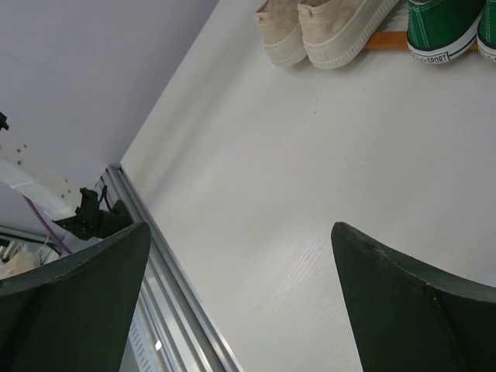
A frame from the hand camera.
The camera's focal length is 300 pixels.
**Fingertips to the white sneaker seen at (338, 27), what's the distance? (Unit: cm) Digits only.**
33.9

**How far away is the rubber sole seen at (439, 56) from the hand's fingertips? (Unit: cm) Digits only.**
30.8

